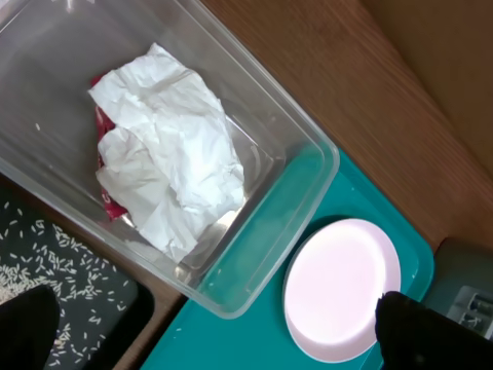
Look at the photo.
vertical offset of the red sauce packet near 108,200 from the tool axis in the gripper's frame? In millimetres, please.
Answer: 69 mm down.
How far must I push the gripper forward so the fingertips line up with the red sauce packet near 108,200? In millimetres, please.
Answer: 188 mm.
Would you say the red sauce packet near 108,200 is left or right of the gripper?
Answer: Left.
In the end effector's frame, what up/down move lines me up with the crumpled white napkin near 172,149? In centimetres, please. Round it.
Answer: 3 cm down.
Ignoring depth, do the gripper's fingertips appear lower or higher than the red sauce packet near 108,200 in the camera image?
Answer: Lower.
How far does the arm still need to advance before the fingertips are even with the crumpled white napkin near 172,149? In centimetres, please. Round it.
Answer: 22 cm.
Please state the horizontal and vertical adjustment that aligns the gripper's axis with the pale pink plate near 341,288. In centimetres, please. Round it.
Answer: 16 cm to the right, 25 cm down.
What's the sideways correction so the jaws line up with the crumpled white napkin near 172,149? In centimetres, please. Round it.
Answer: 4 cm to the left.
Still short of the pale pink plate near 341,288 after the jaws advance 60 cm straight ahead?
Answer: No.
